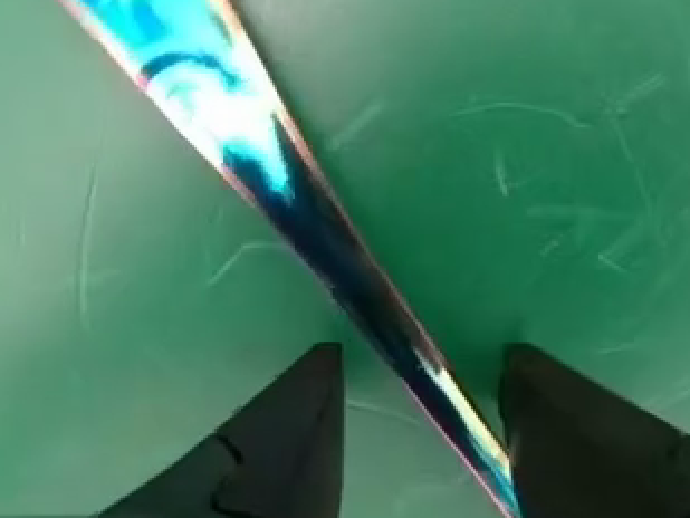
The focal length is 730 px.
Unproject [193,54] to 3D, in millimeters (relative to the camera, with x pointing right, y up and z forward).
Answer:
(-21, 28, 100)

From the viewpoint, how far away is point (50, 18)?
0.102 m

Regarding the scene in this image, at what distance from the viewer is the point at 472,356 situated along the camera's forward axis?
4.27 inches

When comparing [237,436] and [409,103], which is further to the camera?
[409,103]

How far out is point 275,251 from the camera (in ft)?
0.352

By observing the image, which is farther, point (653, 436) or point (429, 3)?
point (429, 3)

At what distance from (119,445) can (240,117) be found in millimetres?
58

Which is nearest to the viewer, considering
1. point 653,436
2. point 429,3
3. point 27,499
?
point 653,436

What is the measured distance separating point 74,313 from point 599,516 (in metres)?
0.081

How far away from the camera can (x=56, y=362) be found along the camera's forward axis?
0.117 m

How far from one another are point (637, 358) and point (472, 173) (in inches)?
1.45

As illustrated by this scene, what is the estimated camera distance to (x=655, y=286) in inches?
4.05

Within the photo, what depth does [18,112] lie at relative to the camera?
106 millimetres

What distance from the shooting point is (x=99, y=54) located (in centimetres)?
10.3

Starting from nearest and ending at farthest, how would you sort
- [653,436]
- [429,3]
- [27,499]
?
[653,436] < [429,3] < [27,499]

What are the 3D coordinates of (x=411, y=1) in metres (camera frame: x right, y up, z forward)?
(0.009, 0.035, 0.097)

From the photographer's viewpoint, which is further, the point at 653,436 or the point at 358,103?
the point at 358,103

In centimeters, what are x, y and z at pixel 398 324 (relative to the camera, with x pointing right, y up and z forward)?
(0.8, -1.0, 10.8)

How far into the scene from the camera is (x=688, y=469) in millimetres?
66

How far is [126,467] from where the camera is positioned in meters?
0.120

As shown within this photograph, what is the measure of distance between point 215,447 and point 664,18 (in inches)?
3.05

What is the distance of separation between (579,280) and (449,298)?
19 millimetres
